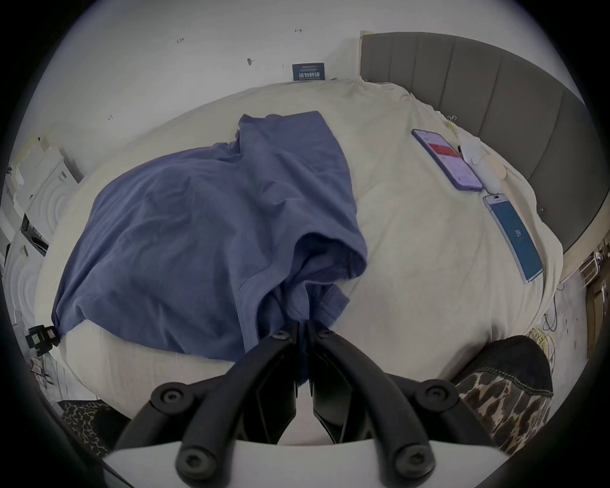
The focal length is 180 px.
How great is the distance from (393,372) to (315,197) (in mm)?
179

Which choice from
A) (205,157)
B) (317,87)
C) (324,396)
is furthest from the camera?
(317,87)

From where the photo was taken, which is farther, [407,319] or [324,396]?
[407,319]

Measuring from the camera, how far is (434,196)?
0.630 feet

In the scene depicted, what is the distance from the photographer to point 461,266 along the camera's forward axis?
0.145m

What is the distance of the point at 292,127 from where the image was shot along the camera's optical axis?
280mm

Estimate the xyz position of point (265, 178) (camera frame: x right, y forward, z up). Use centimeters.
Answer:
(-4.6, 19.8, 7.7)

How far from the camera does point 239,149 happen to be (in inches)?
10.22

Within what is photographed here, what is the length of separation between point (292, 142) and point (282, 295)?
23.0 centimetres

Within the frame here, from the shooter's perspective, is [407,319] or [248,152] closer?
[407,319]

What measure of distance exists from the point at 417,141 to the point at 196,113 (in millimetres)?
814

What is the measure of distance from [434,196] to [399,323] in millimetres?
170

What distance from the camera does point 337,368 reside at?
0.061m

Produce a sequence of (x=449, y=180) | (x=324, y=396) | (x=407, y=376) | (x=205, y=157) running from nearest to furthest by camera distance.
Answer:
(x=324, y=396), (x=407, y=376), (x=449, y=180), (x=205, y=157)

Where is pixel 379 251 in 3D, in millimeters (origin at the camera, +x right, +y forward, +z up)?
(70, 162, -7)

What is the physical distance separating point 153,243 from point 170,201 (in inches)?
2.74

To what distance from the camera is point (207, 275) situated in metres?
0.156

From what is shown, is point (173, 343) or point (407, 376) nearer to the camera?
point (407, 376)

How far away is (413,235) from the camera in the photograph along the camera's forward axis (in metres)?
0.168

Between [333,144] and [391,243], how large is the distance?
17.6 centimetres

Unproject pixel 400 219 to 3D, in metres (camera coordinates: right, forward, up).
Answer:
(0.103, 0.178, 0.027)

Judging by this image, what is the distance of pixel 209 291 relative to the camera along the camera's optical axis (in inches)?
5.82

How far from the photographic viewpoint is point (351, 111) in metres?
0.325
